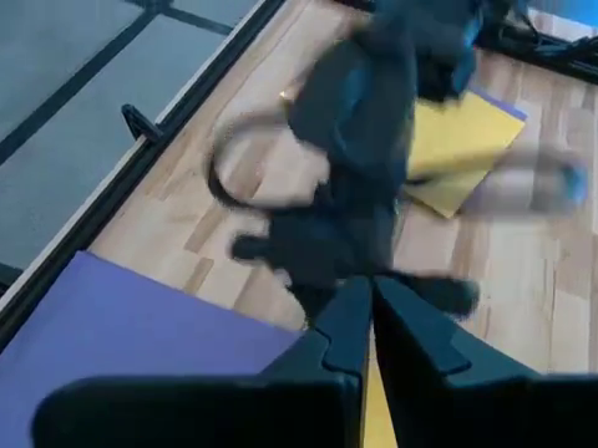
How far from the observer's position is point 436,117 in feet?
2.002

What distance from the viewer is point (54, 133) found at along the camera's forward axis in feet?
5.129

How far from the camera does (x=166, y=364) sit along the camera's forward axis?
0.428 m

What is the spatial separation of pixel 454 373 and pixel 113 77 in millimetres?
1951

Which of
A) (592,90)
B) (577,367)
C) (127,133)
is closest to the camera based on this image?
(577,367)

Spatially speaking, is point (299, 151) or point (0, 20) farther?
point (0, 20)

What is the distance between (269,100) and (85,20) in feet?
5.739

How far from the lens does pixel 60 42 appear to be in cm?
183.7

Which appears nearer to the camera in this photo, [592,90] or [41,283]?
[41,283]

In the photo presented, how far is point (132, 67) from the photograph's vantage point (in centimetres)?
177.0

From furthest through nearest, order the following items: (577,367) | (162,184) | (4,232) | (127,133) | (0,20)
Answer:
(0,20), (127,133), (4,232), (162,184), (577,367)

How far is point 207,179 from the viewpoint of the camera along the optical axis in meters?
0.552

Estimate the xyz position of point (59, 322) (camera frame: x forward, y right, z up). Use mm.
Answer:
(449, -252, -105)

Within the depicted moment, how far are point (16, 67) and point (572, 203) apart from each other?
204.0 centimetres

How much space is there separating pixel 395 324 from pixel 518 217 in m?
0.532

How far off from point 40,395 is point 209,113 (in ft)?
1.337

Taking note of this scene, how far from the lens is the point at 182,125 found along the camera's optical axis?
60.0 centimetres

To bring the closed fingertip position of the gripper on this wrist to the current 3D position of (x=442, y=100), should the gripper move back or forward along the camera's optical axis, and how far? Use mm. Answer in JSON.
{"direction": "forward", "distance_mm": 168}

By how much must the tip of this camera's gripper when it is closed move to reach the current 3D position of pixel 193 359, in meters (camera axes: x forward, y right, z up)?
(0.323, -0.129, -0.121)

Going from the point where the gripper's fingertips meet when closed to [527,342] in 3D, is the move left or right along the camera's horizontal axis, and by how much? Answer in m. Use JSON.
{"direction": "right", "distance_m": 0.244}

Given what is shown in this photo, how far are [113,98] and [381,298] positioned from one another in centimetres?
182.5

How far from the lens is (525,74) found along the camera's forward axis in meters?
0.682

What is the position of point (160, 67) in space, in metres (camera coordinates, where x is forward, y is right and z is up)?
(1.777, -0.585, 0.665)

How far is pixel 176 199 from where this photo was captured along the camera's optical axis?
0.535 metres

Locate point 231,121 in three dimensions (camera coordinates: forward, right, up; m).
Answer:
(0.610, -0.098, 0.152)

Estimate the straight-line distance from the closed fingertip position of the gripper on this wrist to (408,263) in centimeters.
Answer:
40.1
